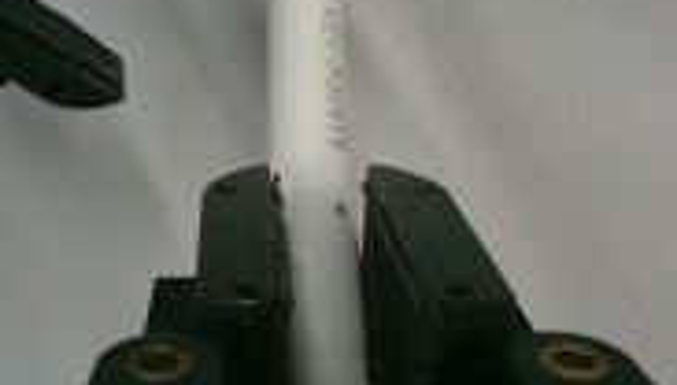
> So how far away from us is the spot at pixel (x=35, y=24) in this picture? A rough figure will do.
0.14m.
> the camera and the spot at pixel (x=560, y=294) more than 0.1m apart? Answer yes or no.
Yes.
> Which one is closer up, the spot at pixel (x=68, y=12) or the spot at pixel (x=64, y=38)?
The spot at pixel (x=64, y=38).
